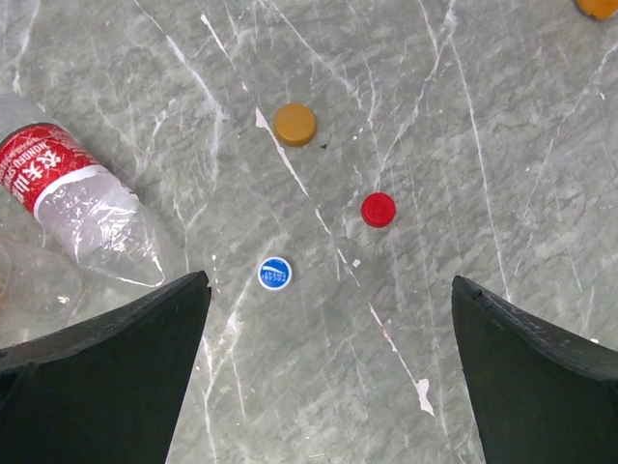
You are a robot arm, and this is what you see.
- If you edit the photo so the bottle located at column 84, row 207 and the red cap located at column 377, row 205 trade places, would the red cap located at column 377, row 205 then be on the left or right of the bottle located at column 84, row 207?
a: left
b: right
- a
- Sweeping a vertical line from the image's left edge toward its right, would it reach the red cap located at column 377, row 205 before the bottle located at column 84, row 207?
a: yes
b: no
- b
